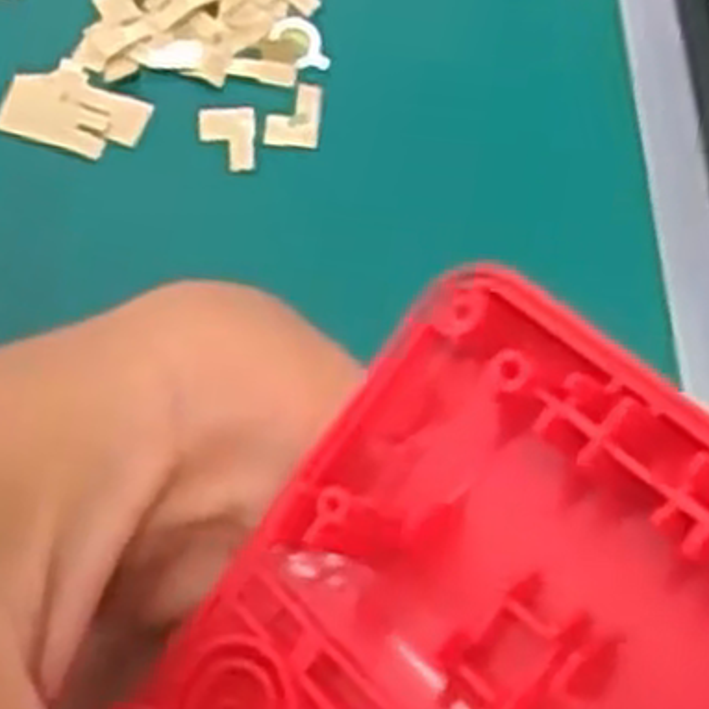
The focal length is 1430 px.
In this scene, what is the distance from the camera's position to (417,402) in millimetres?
156

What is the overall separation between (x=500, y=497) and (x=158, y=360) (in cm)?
4.1

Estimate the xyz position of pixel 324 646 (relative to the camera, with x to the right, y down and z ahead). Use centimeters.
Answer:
(-0.3, 3.0, 15.1)

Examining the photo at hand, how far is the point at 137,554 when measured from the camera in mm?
167

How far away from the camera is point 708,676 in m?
0.13

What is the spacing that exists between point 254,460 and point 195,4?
227 mm

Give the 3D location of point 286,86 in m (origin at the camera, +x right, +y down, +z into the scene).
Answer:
(-0.017, -0.067, 0.353)

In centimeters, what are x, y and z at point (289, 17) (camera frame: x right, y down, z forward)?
(-1.7, -8.6, 36.1)

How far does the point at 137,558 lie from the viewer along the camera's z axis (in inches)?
6.58

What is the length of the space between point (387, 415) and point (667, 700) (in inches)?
1.65

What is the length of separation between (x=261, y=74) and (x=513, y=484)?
0.737ft

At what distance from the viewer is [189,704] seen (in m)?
0.15

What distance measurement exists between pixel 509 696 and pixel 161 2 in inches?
10.17

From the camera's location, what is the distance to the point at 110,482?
0.508 feet

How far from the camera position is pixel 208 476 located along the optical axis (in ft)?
0.52

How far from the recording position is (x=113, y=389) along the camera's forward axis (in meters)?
0.16

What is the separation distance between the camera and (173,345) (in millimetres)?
163
